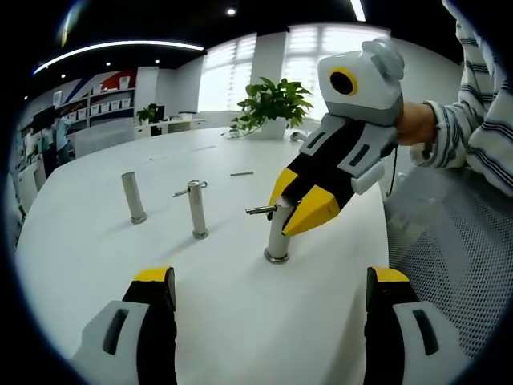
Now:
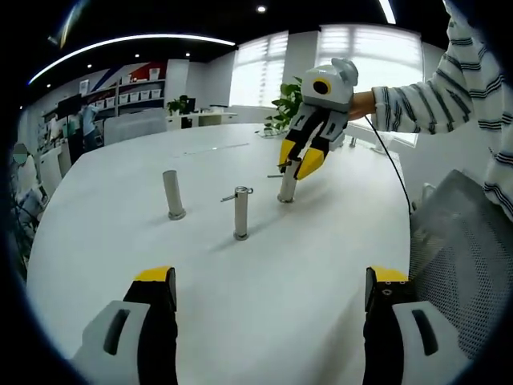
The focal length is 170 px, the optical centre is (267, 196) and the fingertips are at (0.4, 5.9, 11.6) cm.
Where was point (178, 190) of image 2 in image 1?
[137, 191]
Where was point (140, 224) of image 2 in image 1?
[105, 230]
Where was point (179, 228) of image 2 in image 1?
[141, 231]
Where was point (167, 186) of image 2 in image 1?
[126, 188]
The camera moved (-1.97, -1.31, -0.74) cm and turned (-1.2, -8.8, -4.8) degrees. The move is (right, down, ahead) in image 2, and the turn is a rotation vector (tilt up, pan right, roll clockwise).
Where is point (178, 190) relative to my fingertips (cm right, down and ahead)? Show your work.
In image 1: (137, 191)
Lens distortion: too large to triangulate
Depth ~ 20.2 cm
Right of the camera ~ -11.7 cm
Down from the camera ~ -0.7 cm
From the fingertips = (right, down, depth) - fingertips = (-11.7, -0.7, 20.2) - (0.4, 5.9, 11.6) = (-12.1, -6.6, 8.6) cm
Between the fingers? no
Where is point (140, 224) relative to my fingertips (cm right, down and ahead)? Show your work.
In image 1: (105, 230)
Lens distortion: noticeable, but triangulation still works here
Corrected for the turn = (105, 230) rotated by (1.2, 8.8, 4.8) degrees = (147, 212)
Disparity in y = 212 - 224 = -12 px
Pixels from centre = 212 - 196 = 16 px
Depth = (focal length * move down - pixels from centre * move ahead) / disparity = (170 * (-1.31) - 16 * (-0.74)) / (-12) = (-222.7 - (-11.84)) / (-12) = -210.86 / (-12) = 17.6 cm
Right of the camera ~ -16.8 cm
Down from the camera ~ 3.7 cm
From the fingertips = (right, down, depth) - fingertips = (-16.8, 3.7, 17.6) - (0.4, 5.9, 11.6) = (-17.2, -2.2, 6.0) cm
Between the fingers? no
